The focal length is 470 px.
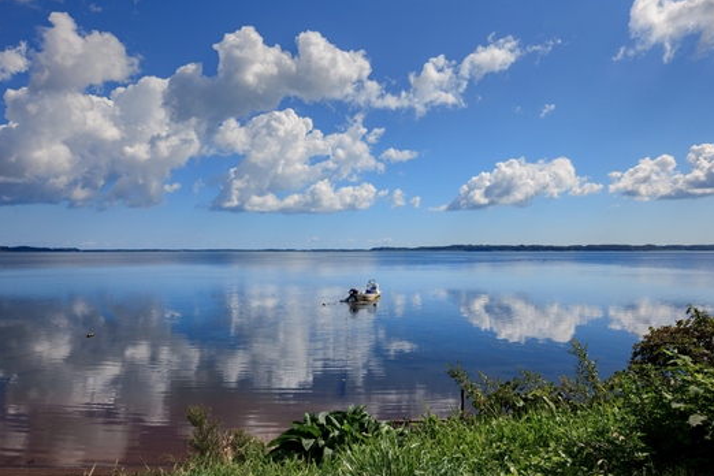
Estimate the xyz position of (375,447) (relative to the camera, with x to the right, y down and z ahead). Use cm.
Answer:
(20, 224, 495)

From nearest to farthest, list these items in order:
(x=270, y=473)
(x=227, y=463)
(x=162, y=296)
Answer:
(x=270, y=473), (x=227, y=463), (x=162, y=296)

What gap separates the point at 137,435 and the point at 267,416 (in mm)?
4477

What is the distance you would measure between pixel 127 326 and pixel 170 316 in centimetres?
517

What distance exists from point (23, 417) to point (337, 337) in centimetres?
2048

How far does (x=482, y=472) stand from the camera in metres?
4.47

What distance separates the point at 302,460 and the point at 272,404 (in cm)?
1483

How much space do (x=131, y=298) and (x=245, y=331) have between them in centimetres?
2998

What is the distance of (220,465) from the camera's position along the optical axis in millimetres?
5522

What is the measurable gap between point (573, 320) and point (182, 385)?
31497 millimetres

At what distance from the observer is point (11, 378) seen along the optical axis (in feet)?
78.2

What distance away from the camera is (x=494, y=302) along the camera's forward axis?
52654mm

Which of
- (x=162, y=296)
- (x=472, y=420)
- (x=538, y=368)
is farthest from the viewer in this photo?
(x=162, y=296)

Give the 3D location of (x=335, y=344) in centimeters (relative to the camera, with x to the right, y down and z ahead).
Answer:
(-146, 738, 3236)

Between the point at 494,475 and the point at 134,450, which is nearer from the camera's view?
the point at 494,475

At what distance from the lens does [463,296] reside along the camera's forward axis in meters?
60.5

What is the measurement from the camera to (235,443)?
372 inches

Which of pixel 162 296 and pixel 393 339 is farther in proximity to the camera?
pixel 162 296

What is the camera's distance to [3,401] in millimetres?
20102

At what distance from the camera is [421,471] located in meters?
4.08

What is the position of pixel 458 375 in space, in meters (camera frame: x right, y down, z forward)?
(1.97, 2.67, 9.01)

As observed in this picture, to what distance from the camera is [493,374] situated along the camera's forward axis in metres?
23.7

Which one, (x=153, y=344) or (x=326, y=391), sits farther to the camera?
(x=153, y=344)
